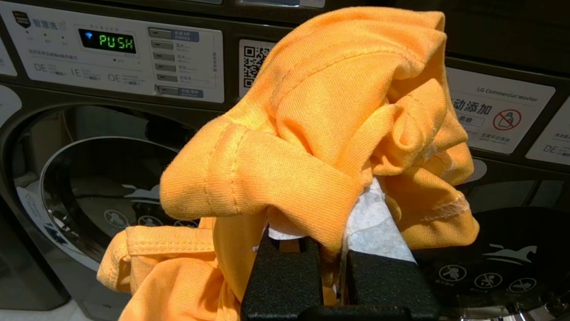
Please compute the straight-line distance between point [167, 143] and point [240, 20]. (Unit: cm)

Approximately 24.9 cm

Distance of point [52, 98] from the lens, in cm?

Approximately 49.1 cm

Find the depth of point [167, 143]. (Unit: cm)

Approximately 54.5 cm

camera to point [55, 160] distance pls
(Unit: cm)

Approximately 59.4 cm

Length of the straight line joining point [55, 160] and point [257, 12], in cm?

Approximately 47.0 cm

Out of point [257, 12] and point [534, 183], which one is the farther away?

Point [534, 183]

